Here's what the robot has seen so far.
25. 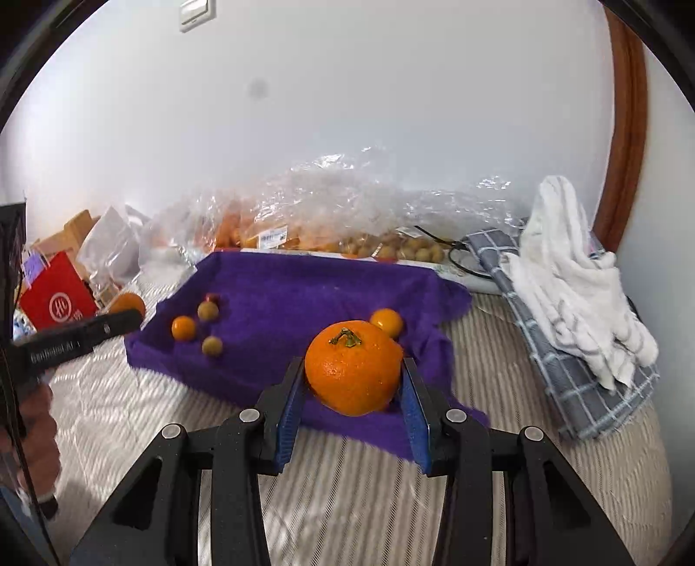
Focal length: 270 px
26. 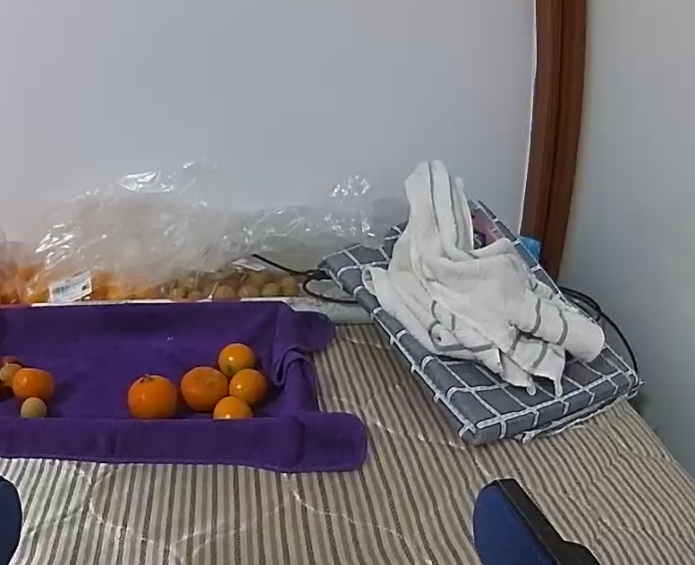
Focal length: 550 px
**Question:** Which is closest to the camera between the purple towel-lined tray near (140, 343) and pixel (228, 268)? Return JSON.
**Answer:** {"result": "purple towel-lined tray near (140, 343)"}

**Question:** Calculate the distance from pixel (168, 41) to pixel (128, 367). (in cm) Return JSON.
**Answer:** {"result_cm": 39.0}

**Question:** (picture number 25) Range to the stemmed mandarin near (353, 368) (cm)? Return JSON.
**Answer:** {"result_cm": 10.1}

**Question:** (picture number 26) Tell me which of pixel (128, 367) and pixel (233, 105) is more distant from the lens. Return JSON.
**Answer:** {"result": "pixel (233, 105)"}

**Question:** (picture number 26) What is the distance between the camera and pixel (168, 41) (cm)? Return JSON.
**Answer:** {"result_cm": 59.9}

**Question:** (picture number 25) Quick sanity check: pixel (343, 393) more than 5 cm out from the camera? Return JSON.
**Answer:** {"result": true}

